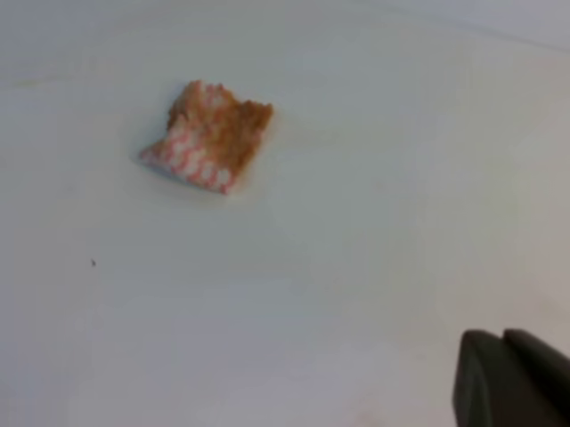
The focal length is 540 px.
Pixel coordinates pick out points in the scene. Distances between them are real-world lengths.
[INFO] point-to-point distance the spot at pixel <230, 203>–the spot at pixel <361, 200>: 106 millimetres.
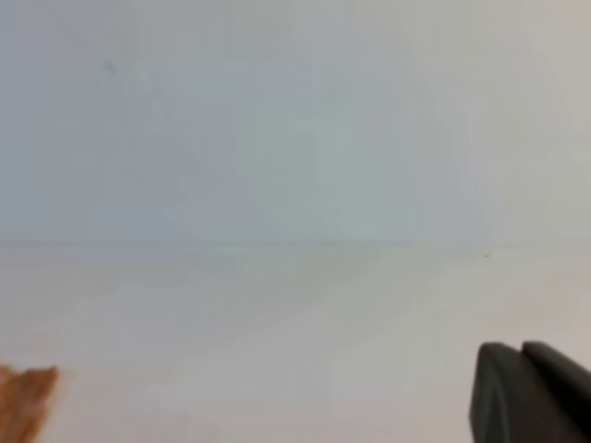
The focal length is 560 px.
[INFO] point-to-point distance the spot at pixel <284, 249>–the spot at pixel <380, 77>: 217 millimetres.
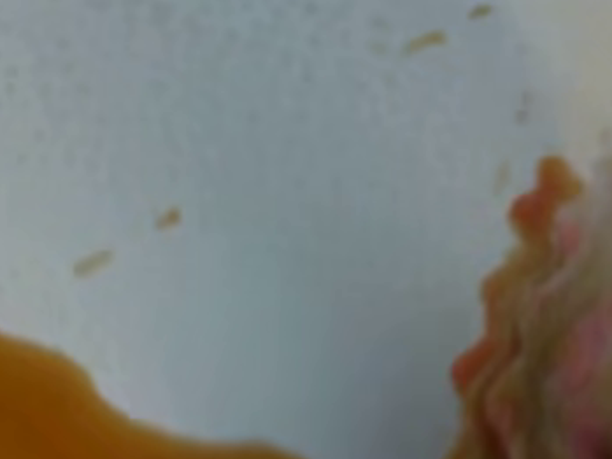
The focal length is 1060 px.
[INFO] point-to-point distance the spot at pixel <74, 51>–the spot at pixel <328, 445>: 79 millimetres.
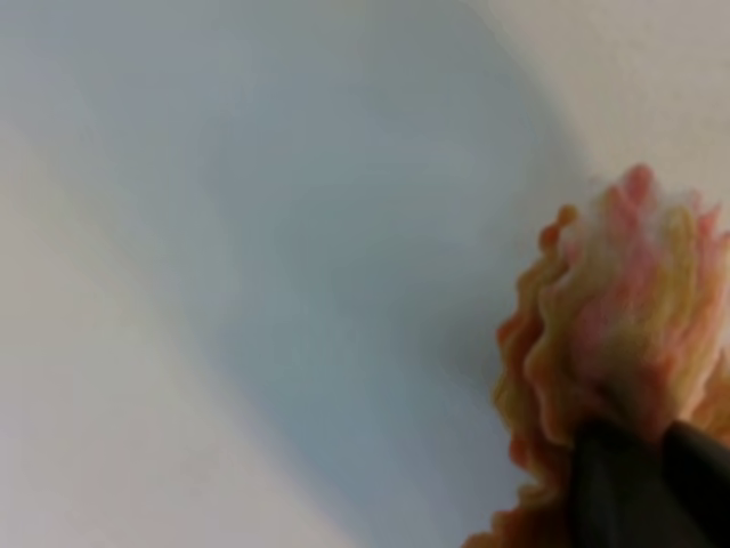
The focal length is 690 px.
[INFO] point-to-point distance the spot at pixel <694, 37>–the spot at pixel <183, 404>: 150 millimetres.
